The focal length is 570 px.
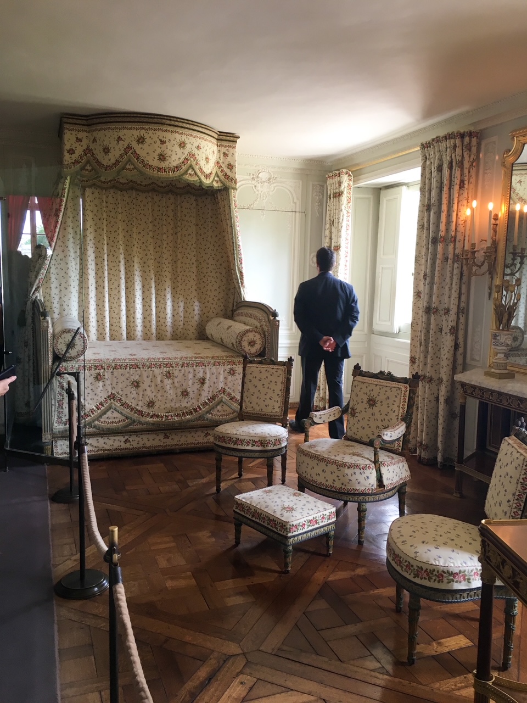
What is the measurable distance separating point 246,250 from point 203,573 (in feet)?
12.8

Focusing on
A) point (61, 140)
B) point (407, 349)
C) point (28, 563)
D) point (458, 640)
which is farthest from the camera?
point (407, 349)

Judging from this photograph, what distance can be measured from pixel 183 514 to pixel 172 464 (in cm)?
99

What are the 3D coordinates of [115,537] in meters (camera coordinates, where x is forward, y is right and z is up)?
(1.43, -0.37, -0.47)

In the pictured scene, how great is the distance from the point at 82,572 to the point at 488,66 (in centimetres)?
343

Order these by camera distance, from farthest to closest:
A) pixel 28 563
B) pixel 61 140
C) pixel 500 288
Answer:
1. pixel 61 140
2. pixel 500 288
3. pixel 28 563

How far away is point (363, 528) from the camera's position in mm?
3113

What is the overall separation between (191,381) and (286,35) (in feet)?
8.66

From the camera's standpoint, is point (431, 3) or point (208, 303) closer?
point (431, 3)

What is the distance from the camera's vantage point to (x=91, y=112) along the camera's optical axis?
445cm

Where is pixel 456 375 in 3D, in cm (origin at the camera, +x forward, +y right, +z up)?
(386, 131, -17)

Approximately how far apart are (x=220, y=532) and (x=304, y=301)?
2260 millimetres

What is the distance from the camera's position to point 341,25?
276 cm

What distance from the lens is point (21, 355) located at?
13.4 ft

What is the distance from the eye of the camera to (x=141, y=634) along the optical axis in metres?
2.26

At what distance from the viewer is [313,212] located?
6238 mm

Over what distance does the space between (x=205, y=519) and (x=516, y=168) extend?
10.0 feet

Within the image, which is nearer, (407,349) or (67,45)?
(67,45)

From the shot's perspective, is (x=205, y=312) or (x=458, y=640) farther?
(x=205, y=312)

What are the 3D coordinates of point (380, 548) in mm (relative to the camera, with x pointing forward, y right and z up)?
(3078, 633, -1065)

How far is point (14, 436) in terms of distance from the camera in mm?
4246

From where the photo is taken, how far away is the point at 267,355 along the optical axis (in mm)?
4906

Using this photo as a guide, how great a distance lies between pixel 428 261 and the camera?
455 cm
